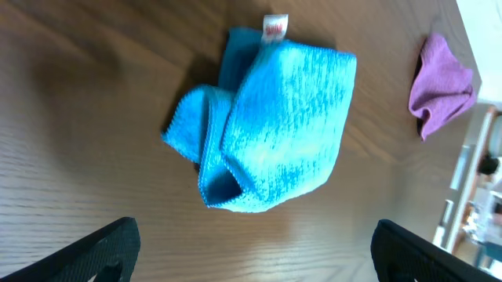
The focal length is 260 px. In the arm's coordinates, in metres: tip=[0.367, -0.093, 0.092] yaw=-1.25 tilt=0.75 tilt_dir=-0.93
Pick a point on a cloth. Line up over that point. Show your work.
Cloth: pixel (259, 130)
Where the gripper would land: (148, 163)
Offset right in the image ≈ 0.064 m
Offset up in the image ≈ 0.021 m
Image right, in the arm's axes = (cos(yaw), sin(yaw)) = (cos(-1.25), sin(-1.25)) = (0.315, -0.949)
Image up, in the arm's axes = (-sin(yaw), cos(yaw)) = (0.949, 0.315)
Move = offset right · image right + offset up · image up = 0.064 · (0.315, -0.949) + 0.021 · (0.949, 0.315) = (0.040, -0.054) m
New position = tip + move = (0.367, -0.093) + (0.040, -0.054) = (0.407, -0.147) m
Distance to move = √(0.040² + (-0.054)²) = 0.067 m
Lined up to begin with (within 0.02 m)? 0.067 ≥ 0.02, so no
